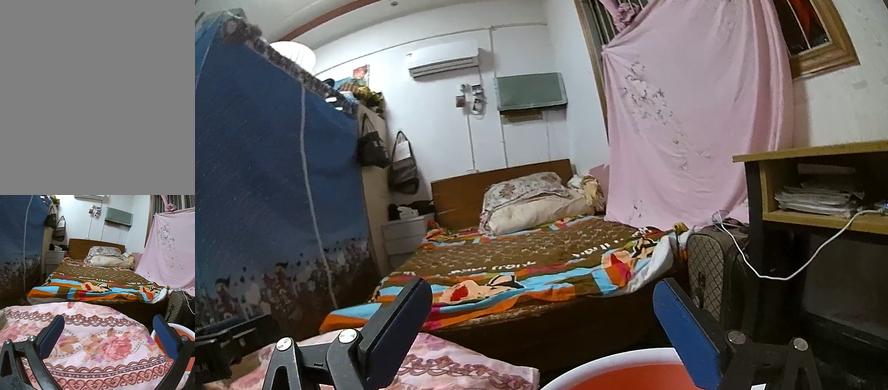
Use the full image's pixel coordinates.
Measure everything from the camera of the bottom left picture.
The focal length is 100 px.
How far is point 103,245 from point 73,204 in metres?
1.42

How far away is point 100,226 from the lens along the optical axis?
2.23 meters

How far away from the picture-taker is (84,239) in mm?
2266

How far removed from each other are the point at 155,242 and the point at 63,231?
203.9cm

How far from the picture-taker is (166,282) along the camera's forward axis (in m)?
1.19

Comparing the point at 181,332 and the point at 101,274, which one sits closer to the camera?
the point at 181,332

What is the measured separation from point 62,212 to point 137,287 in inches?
99.50

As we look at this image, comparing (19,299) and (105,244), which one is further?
(105,244)

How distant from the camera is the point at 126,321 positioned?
1.008ft

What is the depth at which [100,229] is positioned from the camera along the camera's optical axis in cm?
226.4

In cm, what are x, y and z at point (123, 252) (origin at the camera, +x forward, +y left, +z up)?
(250.9, -67.0, 106.1)

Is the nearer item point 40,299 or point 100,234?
point 40,299

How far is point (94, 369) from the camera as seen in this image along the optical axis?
16.1 centimetres

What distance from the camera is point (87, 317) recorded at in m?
0.30

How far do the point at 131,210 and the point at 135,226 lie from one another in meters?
0.70

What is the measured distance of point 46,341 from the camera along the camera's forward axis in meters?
0.07

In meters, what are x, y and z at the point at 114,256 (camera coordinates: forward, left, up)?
(2.024, -0.337, 0.736)
